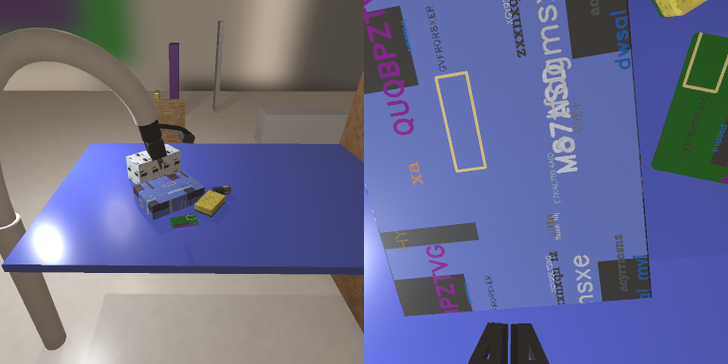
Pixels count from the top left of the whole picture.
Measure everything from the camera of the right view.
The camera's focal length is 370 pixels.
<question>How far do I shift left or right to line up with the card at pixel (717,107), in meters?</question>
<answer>0.123 meters to the right</answer>
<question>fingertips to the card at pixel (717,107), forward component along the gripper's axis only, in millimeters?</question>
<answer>140 millimeters</answer>
